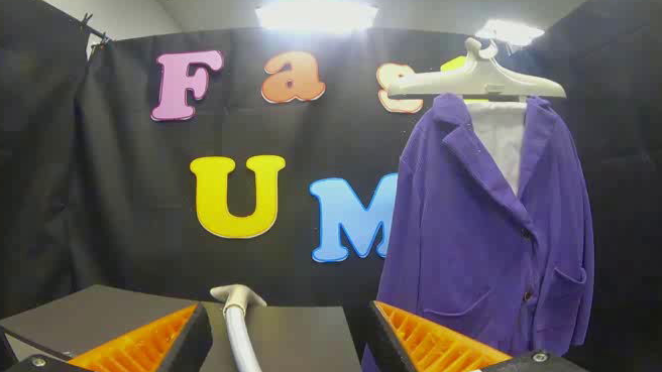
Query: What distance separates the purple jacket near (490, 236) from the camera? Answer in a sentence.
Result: The purple jacket near (490, 236) appears at a camera distance of 19.4 inches.
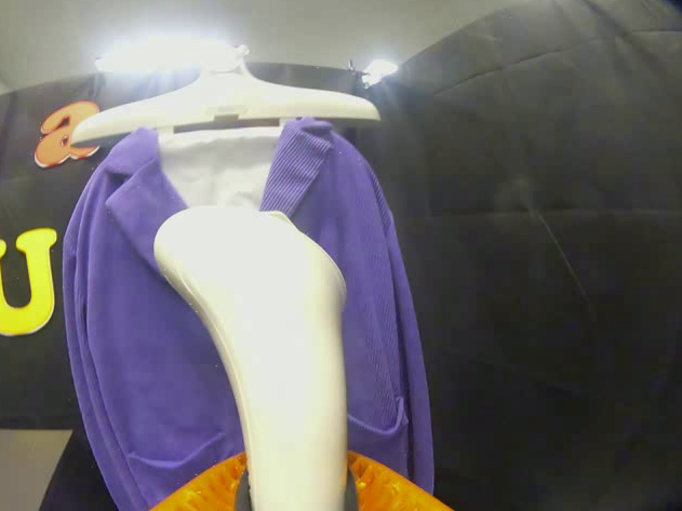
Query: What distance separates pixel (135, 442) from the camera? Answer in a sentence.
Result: Pixel (135, 442) appears at a camera distance of 11.4 inches.
